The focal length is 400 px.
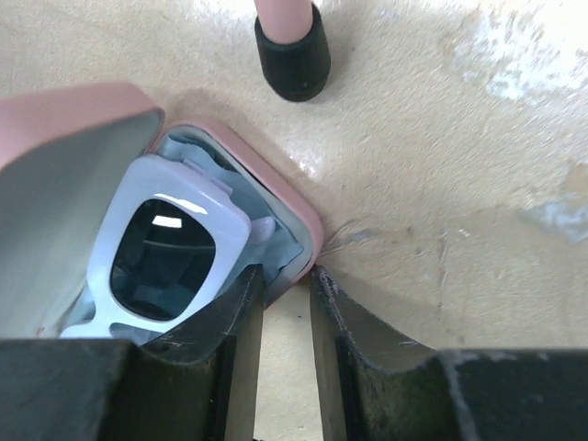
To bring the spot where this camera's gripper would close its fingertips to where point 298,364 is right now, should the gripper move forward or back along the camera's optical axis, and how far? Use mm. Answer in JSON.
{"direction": "forward", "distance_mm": 24}

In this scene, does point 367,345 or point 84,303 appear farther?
point 84,303

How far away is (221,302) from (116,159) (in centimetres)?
5.5

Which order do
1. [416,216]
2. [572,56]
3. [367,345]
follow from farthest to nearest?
[416,216] → [572,56] → [367,345]

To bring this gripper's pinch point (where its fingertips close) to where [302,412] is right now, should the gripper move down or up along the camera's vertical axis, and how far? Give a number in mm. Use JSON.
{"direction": "down", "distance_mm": 60}

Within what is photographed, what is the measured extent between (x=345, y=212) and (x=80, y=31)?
0.386ft

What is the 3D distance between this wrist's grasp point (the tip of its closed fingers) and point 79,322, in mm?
80

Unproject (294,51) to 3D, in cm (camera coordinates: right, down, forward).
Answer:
(0.0, -4.2, 10.1)

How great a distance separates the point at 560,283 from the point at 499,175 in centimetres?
4.2

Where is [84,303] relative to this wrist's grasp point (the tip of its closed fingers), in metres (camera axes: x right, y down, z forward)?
(-0.077, 0.004, 0.003)

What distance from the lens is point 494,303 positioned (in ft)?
0.447

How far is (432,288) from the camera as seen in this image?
141 millimetres

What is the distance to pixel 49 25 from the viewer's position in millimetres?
148

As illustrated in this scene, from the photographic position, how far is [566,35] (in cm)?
10.5

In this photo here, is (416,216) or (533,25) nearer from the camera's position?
(533,25)

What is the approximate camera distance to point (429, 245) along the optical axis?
136mm

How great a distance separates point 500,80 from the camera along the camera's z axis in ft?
0.369

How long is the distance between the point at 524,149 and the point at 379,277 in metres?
0.062

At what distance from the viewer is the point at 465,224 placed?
0.425ft

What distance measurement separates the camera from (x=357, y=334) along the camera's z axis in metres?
0.083

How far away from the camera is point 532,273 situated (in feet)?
0.423

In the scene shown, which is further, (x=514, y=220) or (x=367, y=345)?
(x=514, y=220)

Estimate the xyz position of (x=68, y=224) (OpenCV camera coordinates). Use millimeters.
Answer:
(-67, 1, 116)

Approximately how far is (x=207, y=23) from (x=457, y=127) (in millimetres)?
86

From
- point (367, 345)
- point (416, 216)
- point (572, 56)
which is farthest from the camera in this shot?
point (416, 216)

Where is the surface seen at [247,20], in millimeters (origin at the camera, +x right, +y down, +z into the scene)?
(-15, -63, 127)

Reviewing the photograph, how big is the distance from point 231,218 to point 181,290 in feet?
0.115
